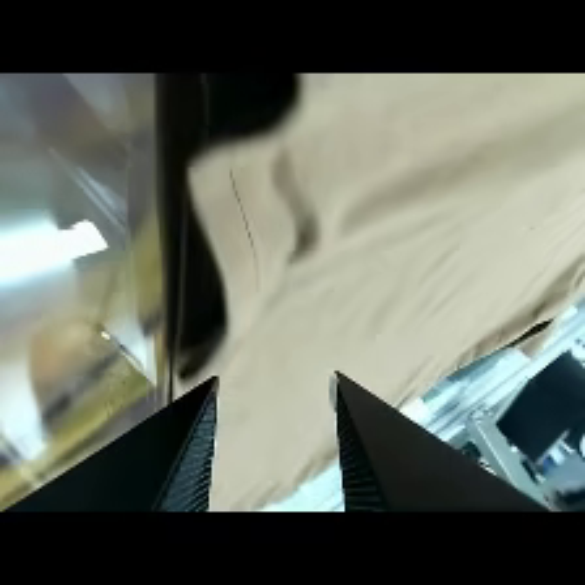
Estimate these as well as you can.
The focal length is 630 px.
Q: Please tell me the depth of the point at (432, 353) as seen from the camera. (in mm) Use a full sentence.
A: In camera coordinates, the point at (432, 353) has a depth of 457 mm.
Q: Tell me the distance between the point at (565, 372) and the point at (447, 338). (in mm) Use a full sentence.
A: The estimated distance from the point at (447, 338) to the point at (565, 372) is 408 mm.
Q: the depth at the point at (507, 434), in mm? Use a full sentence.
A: The camera sees the point at (507, 434) at a depth of 847 mm.
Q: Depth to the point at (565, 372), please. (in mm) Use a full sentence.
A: Along the camera's viewing axis, the point at (565, 372) is 781 mm out.
